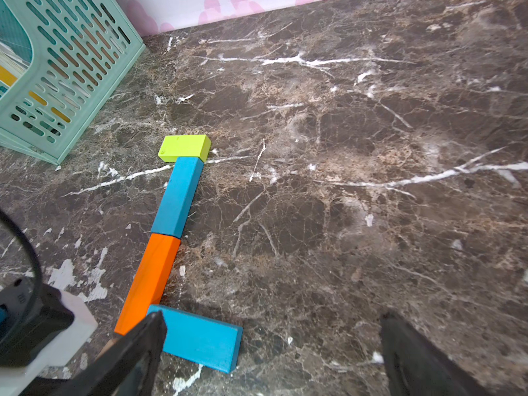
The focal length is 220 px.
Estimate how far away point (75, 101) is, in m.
0.346
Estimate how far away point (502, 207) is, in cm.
18.4
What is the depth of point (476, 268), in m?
0.172
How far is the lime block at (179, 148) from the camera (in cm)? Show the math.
Physical size ≈ 6.6 cm
Edge pixels: (160, 148), (210, 148)
Size in the image = 210 − 160 = 50 px
Depth = focal length × physical size ÷ size in the image = 220 × 6.6 ÷ 50 = 29.0 cm
